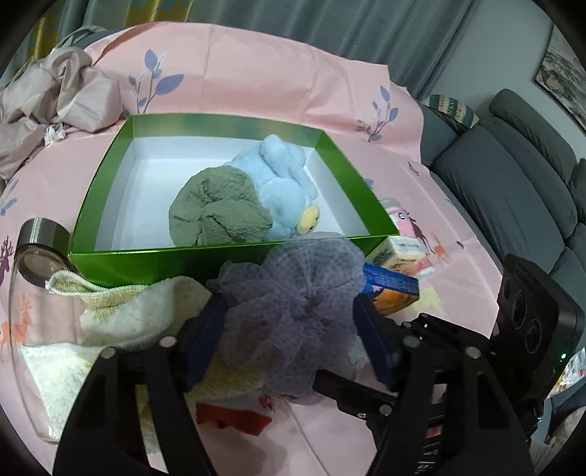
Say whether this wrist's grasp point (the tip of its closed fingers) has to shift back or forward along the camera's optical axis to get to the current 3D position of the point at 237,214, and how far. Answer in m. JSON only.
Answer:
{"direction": "forward", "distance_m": 0.029}

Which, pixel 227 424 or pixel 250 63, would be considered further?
pixel 250 63

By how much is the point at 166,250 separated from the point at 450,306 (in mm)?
343

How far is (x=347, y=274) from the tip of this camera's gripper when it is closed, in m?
0.037

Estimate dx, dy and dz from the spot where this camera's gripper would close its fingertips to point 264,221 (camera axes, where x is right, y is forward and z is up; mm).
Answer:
(-22, 40, 48)

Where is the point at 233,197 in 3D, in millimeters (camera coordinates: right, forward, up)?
(-47, 169, 33)

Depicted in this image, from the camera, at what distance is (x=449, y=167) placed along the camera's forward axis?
2.307 feet

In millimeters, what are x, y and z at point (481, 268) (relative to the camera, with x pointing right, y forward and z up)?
(431, 381, -67)

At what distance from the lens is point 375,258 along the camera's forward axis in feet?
0.627

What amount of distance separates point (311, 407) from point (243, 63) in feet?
1.759

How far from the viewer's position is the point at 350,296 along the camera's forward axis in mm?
132

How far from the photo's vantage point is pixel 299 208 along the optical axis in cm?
19.4

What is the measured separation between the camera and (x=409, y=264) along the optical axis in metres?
0.187

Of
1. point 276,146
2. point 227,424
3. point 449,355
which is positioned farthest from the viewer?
point 276,146

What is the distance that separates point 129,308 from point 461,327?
0.238 m

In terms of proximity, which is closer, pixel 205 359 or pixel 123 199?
pixel 205 359

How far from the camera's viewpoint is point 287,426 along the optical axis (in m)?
0.120

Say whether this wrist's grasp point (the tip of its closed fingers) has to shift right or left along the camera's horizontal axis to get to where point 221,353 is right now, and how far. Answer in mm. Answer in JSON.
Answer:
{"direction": "left", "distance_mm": 36}

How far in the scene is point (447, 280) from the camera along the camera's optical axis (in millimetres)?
291

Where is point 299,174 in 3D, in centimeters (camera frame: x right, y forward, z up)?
(0.5, 19.4, 5.8)

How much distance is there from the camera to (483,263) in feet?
1.357

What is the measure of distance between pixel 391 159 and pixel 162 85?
0.569 m

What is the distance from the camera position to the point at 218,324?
3.69 inches

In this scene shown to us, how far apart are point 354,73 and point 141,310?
0.649 metres

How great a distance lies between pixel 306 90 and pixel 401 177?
302 millimetres

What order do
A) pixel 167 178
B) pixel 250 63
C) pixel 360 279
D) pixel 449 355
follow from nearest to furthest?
pixel 449 355, pixel 360 279, pixel 167 178, pixel 250 63

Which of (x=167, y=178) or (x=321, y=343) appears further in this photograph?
(x=167, y=178)
